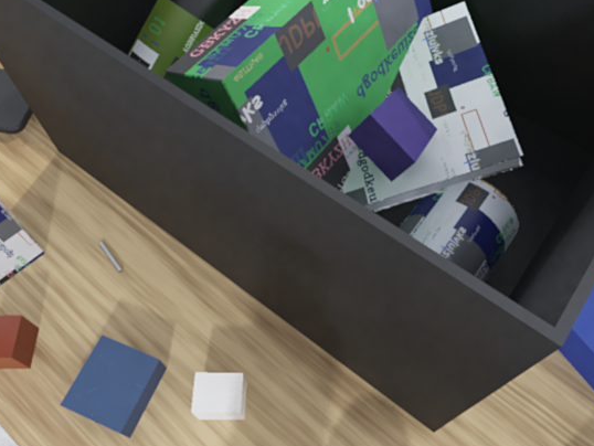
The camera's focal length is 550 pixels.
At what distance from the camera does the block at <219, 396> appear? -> 37.6 centimetres
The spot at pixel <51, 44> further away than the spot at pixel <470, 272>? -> No
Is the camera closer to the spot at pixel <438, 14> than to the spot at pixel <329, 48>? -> No
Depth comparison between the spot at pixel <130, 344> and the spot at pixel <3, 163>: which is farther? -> The spot at pixel <3, 163>
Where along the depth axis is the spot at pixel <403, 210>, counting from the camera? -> 47.3 centimetres
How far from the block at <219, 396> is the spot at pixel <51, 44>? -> 24.3 centimetres
